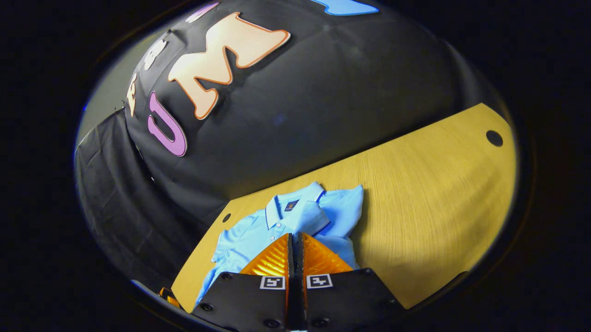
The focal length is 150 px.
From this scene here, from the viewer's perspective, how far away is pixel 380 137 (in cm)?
30.4

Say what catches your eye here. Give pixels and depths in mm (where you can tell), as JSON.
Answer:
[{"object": "collar", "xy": [295, 207], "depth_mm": 320}, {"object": "wide bare stretch", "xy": [429, 193]}, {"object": "sleeve cloth", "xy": [341, 210], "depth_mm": 214}]

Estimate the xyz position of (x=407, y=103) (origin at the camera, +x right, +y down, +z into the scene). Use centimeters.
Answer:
(24.8, -16.6, 22.8)

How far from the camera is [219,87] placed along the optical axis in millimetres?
288

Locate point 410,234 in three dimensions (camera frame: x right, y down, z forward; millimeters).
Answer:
(141, 89, 123)

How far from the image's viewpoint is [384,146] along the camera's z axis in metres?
0.295

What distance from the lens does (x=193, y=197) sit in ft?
2.198

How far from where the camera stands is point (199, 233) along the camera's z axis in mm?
744

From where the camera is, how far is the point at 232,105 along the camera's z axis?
0.321m

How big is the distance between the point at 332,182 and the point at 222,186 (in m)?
0.459

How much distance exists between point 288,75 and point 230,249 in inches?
19.36

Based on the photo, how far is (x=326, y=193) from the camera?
1.007 ft

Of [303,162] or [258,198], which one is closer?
[303,162]

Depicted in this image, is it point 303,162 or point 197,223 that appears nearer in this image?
point 303,162

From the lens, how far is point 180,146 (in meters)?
0.445

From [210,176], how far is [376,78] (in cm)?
64.4

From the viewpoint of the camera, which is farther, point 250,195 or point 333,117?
point 250,195

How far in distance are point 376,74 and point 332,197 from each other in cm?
30.5
